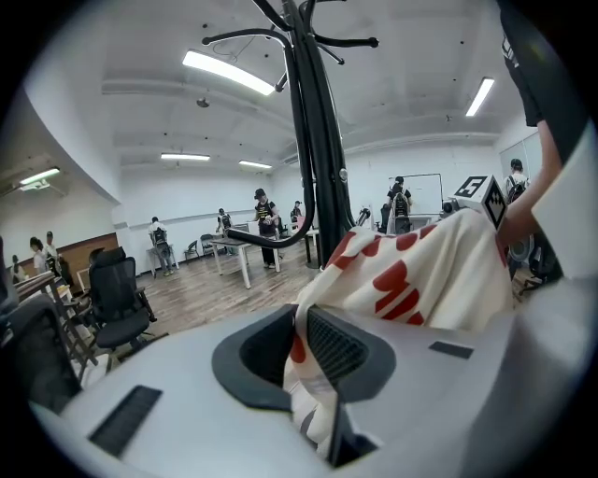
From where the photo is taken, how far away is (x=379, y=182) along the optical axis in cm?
361.6

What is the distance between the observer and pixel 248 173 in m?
5.177

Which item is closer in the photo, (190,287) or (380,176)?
(190,287)

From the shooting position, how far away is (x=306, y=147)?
0.138 m

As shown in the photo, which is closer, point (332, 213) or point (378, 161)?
point (332, 213)

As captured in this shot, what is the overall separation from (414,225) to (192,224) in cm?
640.5

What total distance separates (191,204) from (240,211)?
5.945ft

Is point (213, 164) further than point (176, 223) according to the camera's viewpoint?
Yes

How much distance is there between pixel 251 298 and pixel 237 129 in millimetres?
3855

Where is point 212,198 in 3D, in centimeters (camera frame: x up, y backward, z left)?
(140.8, -425.4, 297.3)

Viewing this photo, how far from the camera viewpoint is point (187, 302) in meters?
1.702

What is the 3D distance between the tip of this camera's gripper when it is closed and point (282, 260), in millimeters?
3304

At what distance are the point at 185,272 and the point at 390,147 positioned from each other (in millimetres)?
6567

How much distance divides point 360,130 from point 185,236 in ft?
19.071

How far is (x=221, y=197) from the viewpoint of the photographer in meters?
4.510

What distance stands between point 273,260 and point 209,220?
3.038 metres

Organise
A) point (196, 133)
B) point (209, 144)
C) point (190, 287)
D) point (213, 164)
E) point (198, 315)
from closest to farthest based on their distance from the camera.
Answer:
1. point (198, 315)
2. point (190, 287)
3. point (196, 133)
4. point (209, 144)
5. point (213, 164)

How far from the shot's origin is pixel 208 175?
403.0 centimetres

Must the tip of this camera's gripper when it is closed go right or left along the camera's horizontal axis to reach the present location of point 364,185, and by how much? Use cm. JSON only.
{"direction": "right", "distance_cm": 195.8}

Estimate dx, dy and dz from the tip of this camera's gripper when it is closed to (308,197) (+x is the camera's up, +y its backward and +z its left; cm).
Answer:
(9.9, -3.7, -0.2)

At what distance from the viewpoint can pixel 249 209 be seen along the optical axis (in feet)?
17.771

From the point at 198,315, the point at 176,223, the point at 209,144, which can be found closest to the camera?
the point at 198,315

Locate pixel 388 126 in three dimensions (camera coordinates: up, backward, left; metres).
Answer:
(3.191, -2.933, -2.483)

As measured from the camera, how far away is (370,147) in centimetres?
324.8

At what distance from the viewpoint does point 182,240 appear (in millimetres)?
3648

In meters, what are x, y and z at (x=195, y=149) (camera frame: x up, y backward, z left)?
(2.523, -3.014, 2.916)

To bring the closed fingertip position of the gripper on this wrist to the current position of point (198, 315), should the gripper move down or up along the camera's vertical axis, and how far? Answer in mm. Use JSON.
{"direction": "down", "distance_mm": 906}
